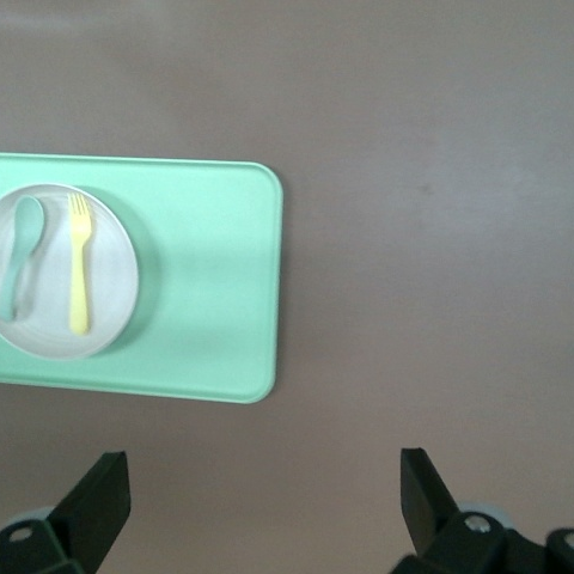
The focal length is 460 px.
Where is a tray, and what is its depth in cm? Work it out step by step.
Location: (201, 221)
Edges: (108, 391), (118, 158)
Apparent size = sqrt((118 - 108)^2 + (391 - 158)^2) = 233 px
Physical size ≈ 26.9 cm
Depth = focal length * physical size / apparent size = 460 * 26.9 / 233 = 53.1 cm
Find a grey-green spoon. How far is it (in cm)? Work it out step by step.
Location: (28, 214)
Edges: (11, 320), (33, 198)
Apparent size = sqrt((33 - 11)^2 + (320 - 198)^2) = 124 px
Physical size ≈ 14.4 cm
Depth = focal length * physical size / apparent size = 460 * 14.4 / 124 = 53.4 cm
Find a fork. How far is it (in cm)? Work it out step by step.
Location: (81, 227)
Edges: (79, 194), (81, 334)
Apparent size = sqrt((81 - 79)^2 + (334 - 194)^2) = 140 px
Physical size ≈ 15.9 cm
Depth = focal length * physical size / apparent size = 460 * 15.9 / 140 = 52.2 cm
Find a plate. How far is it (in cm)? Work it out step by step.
Location: (38, 331)
Edges: (53, 184), (53, 358)
Apparent size = 358 - 184 = 174 px
Physical size ≈ 20.0 cm
Depth = focal length * physical size / apparent size = 460 * 20.0 / 174 = 52.9 cm
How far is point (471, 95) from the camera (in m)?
0.47
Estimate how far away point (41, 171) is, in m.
0.52
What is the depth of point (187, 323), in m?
0.53
